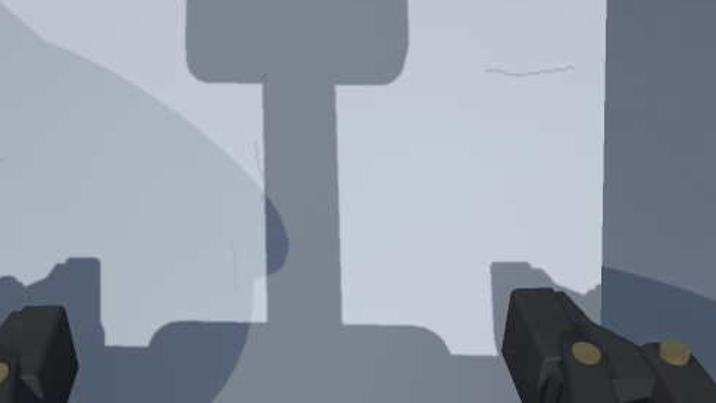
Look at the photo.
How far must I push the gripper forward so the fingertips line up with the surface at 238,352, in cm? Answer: 1.0cm
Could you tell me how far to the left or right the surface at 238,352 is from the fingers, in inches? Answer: left by 0.4in
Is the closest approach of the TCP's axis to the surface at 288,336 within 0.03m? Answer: yes
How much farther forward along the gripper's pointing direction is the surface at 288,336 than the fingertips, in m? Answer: 0.011m
